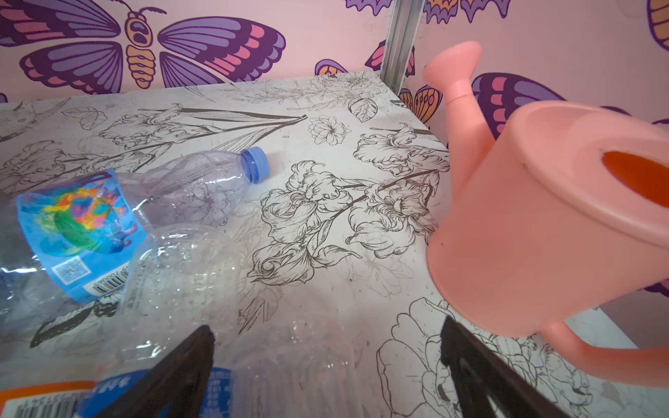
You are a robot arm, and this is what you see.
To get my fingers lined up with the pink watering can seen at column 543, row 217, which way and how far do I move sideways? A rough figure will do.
right 4 inches
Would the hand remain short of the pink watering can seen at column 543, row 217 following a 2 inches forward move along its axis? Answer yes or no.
no
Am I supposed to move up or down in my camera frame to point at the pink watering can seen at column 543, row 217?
up
